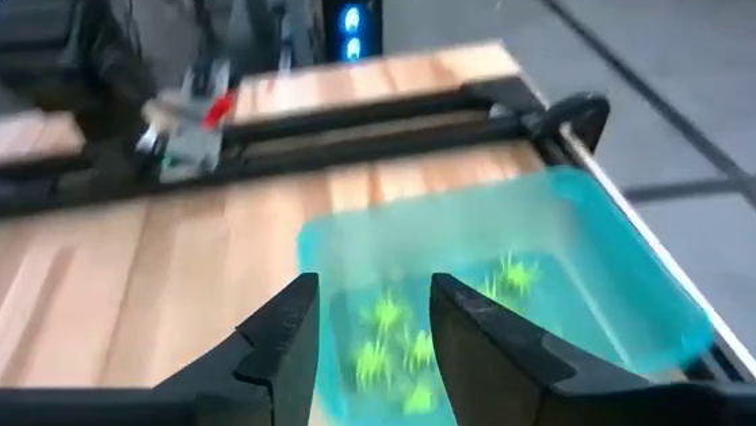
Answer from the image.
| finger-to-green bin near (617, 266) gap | 21.8 centimeters |
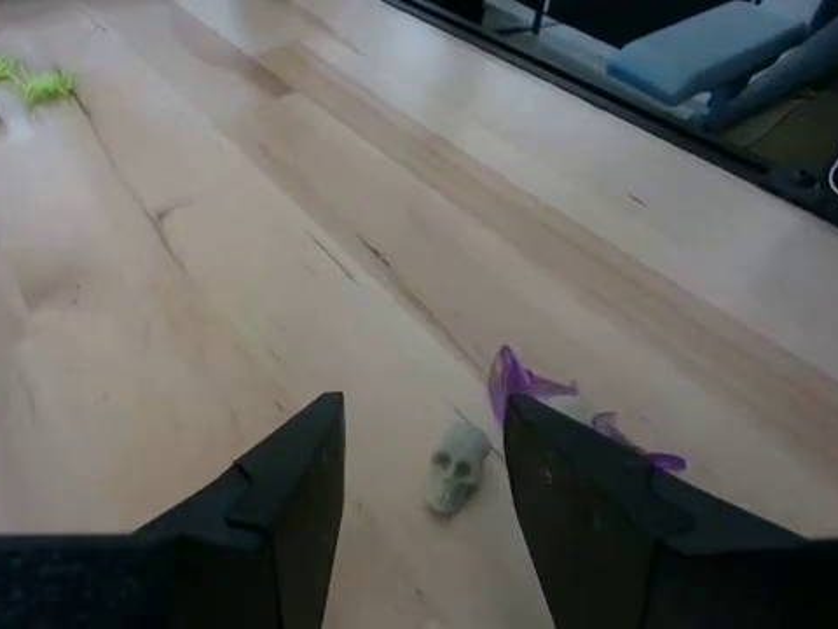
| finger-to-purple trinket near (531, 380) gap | 4.4 centimeters |
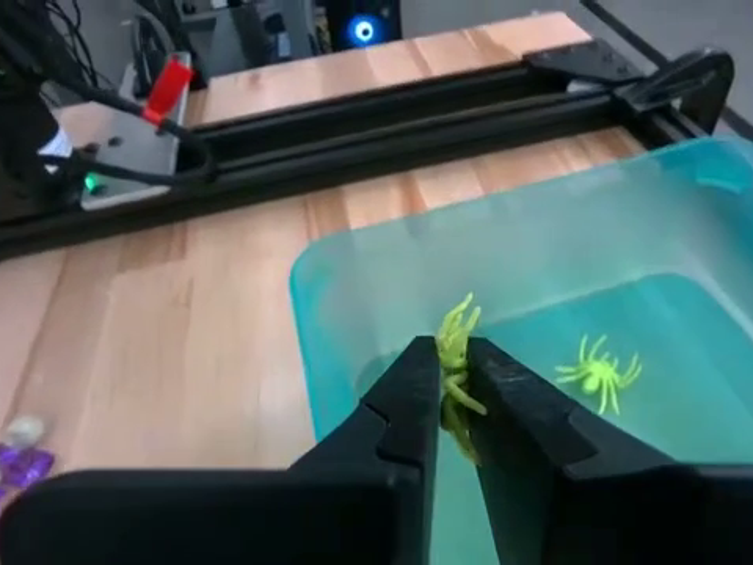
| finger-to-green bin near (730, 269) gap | 17.4 centimeters |
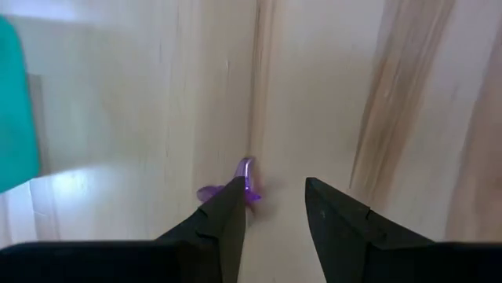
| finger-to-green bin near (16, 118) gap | 17.4 centimeters |
